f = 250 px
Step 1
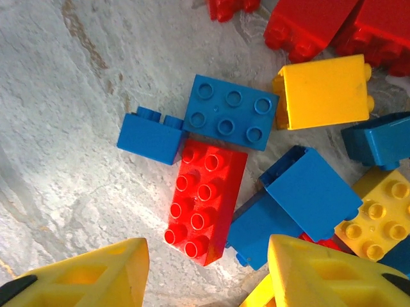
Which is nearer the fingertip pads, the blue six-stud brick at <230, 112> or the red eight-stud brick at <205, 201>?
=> red eight-stud brick
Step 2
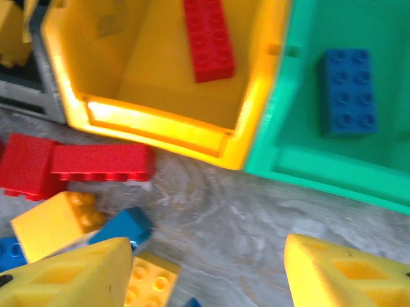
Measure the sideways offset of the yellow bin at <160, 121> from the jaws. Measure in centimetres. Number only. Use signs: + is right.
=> -2.9
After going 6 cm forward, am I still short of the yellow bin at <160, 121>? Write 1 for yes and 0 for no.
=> 1
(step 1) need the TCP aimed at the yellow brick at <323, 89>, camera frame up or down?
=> up
